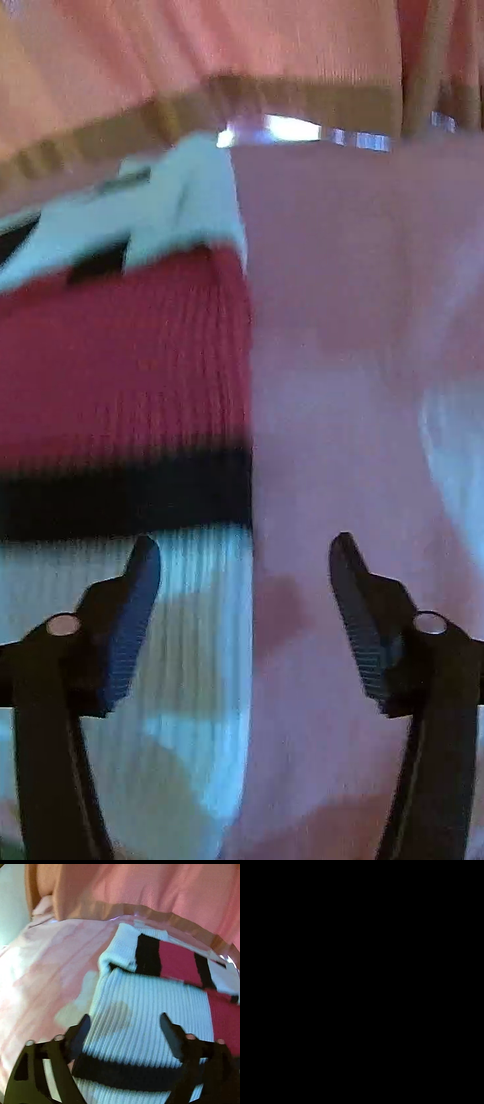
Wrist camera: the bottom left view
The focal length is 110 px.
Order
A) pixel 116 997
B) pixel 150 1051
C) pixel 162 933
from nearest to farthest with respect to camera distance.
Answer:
pixel 150 1051
pixel 116 997
pixel 162 933

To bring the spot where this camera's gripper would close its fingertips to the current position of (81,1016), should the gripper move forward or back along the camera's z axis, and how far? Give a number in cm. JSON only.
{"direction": "forward", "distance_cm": 2.6}

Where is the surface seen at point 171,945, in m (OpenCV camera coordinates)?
(0.135, -0.100, 0.265)

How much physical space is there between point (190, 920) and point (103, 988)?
36.7cm

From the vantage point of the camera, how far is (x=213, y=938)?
12.07 inches

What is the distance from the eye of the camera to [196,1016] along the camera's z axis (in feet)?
0.56

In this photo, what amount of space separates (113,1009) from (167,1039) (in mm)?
97

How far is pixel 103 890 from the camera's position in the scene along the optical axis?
0.26 metres

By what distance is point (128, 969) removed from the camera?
0.679ft

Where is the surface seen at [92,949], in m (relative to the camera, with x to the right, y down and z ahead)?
(-0.063, -0.077, 0.245)

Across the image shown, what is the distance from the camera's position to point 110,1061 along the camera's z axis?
12.0 cm

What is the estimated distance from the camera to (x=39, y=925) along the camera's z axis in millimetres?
298

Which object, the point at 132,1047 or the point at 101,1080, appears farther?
the point at 132,1047

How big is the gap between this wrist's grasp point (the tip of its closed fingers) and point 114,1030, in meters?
0.04

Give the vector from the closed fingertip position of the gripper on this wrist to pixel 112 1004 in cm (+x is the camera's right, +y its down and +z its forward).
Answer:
(-1.6, -0.4, 4.3)

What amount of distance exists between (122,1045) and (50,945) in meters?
0.28

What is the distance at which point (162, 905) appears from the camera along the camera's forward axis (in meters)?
0.28

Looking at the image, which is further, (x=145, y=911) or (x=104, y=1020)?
(x=145, y=911)

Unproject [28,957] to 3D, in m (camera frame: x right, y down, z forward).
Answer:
(-0.232, -0.066, 0.214)

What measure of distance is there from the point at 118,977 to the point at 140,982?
0.04 m

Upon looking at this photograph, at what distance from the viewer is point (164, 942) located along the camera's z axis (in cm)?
26.8

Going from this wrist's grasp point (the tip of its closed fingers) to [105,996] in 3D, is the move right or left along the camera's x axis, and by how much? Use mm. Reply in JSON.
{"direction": "left", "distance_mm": 28}

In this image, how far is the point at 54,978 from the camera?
0.19 meters

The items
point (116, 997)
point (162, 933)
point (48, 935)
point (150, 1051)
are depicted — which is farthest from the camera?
point (162, 933)

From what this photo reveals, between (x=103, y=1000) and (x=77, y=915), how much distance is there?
1.033 ft

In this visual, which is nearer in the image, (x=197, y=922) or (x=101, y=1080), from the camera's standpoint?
(x=101, y=1080)

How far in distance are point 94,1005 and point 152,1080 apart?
0.14m
